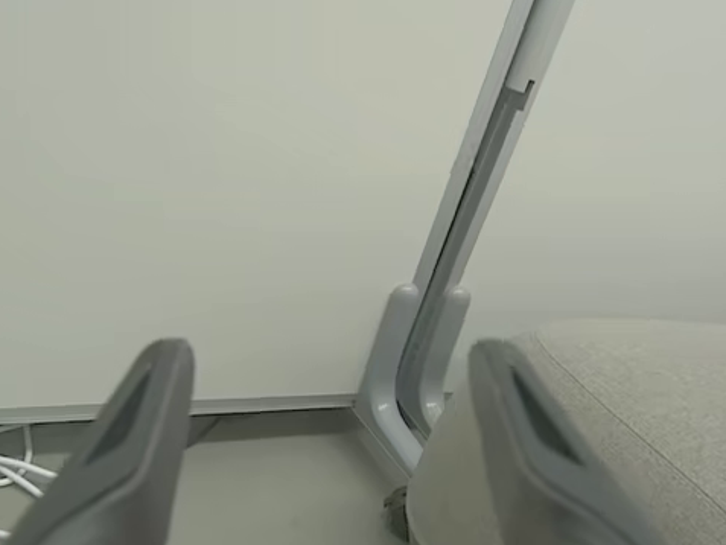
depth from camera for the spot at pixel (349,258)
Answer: approximately 32.5 inches
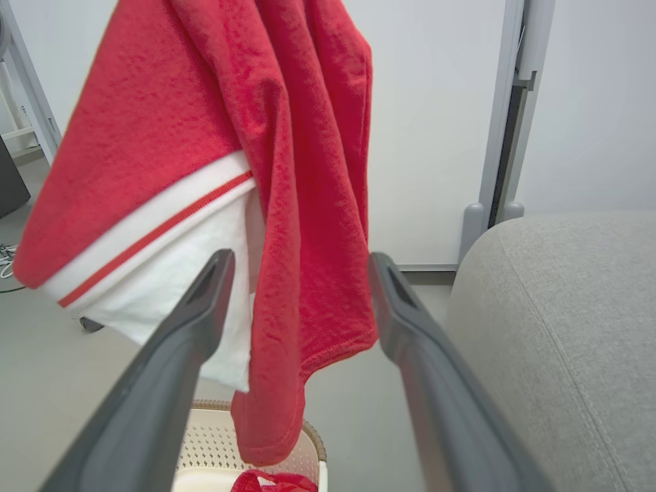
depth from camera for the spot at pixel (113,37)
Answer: approximately 3.9 inches
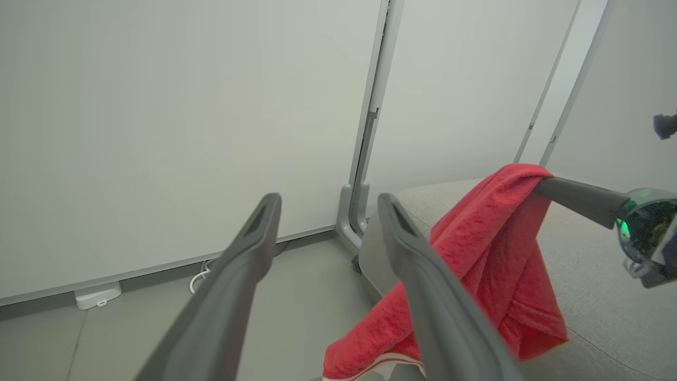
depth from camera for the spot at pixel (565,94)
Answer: approximately 45.5 inches
